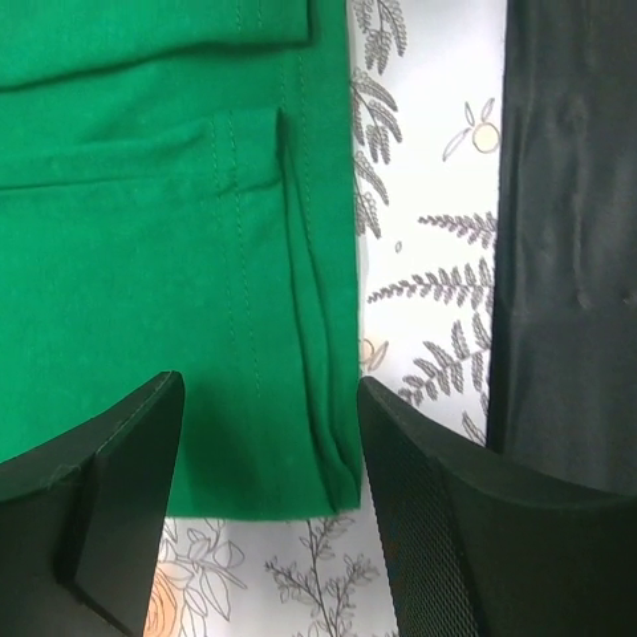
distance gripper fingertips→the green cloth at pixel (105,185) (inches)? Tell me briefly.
Something like 3.1 inches.
